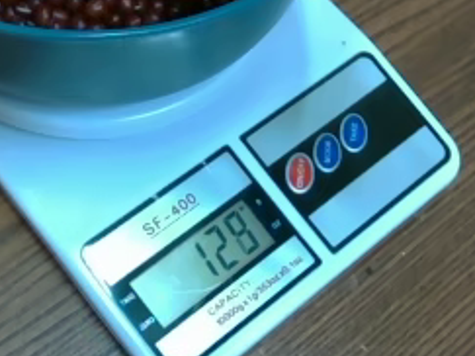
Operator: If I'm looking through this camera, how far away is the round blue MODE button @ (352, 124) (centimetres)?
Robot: 24.6 centimetres.
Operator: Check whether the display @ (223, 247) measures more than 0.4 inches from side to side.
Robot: Yes.
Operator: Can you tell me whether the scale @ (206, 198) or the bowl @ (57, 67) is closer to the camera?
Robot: The bowl.
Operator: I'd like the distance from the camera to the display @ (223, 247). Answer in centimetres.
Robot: 22.6 centimetres.
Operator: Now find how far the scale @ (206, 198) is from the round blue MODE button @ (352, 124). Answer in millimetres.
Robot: 67 millimetres.
